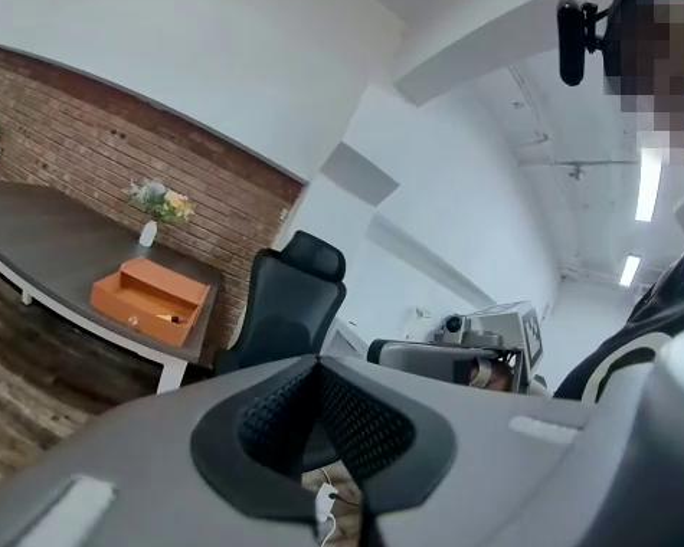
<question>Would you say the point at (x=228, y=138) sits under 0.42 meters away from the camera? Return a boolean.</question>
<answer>False</answer>
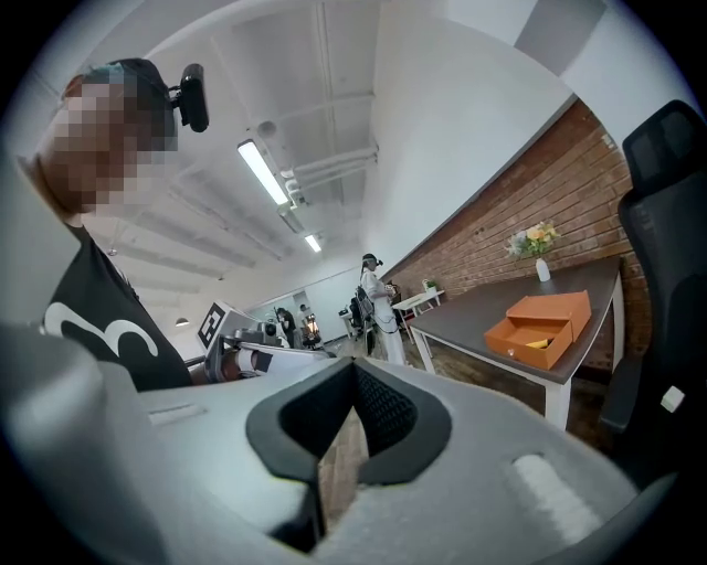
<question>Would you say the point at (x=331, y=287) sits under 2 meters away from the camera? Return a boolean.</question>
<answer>False</answer>
